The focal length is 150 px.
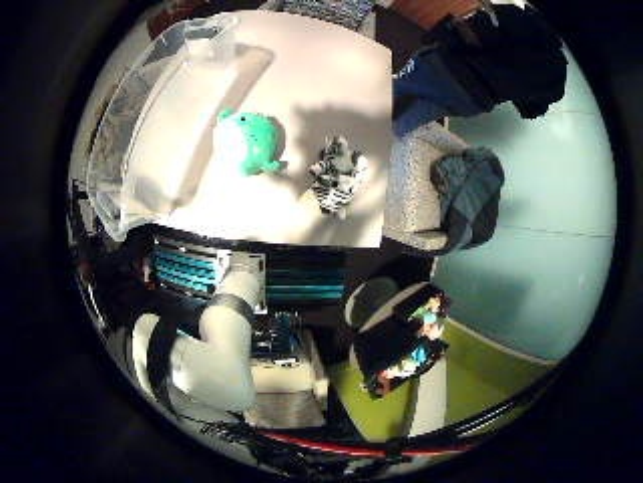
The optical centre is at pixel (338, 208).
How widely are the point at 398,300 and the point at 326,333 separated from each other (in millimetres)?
887

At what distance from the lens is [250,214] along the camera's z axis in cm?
30.5

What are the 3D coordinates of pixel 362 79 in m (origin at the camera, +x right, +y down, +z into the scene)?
(0.070, -0.410, 0.398)

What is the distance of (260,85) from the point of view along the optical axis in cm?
29.0

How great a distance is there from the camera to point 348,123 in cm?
38.5

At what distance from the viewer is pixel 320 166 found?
0.31 m

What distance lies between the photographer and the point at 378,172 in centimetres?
42.6

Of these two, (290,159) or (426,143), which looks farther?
(426,143)

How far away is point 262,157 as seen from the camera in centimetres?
25.4

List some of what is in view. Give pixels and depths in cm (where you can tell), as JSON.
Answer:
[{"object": "teal plush toy", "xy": [256, 139], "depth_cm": 23.3}, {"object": "clear plastic container", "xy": [157, 125]}, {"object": "dark garment", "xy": [473, 192], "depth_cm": 89.9}, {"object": "white table", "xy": [322, 71], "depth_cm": 34.8}, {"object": "small zebra plush", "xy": [338, 176], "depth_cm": 31.4}]

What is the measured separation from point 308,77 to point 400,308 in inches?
47.27

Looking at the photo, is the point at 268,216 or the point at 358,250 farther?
the point at 358,250

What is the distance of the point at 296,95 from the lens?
1.075 ft

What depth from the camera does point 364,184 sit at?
41.0cm

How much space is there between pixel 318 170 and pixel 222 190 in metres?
0.22

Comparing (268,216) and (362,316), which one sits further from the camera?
(362,316)

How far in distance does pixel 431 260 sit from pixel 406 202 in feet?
4.34

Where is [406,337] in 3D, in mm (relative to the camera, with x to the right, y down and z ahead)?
(357, 715, 606)
